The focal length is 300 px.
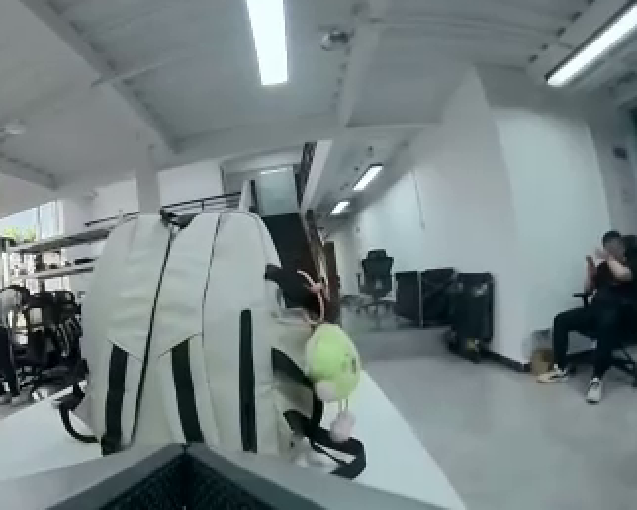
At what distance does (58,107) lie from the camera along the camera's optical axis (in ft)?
6.415

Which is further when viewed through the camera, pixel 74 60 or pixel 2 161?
pixel 2 161

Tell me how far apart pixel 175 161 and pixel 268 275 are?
3.594 meters

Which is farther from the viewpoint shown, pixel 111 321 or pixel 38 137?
pixel 38 137

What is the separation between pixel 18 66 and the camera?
132.5 cm

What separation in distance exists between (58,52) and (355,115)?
3216 millimetres

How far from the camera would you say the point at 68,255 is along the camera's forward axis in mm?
2882

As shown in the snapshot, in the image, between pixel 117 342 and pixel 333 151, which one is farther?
pixel 333 151

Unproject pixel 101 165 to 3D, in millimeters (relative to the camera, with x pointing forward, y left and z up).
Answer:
(3185, 2695, 1315)

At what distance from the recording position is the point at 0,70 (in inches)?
49.08

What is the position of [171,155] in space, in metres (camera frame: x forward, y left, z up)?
(3.308, 1.693, 1.288)

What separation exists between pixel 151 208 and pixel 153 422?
3.511 m

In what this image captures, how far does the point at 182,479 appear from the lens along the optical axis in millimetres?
79

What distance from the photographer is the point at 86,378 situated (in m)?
0.337

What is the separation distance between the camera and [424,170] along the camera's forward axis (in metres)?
4.387

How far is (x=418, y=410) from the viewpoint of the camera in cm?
220.6

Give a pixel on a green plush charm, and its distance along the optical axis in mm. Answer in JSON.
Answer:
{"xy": [327, 362], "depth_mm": 345}

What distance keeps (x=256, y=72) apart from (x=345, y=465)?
3081 millimetres
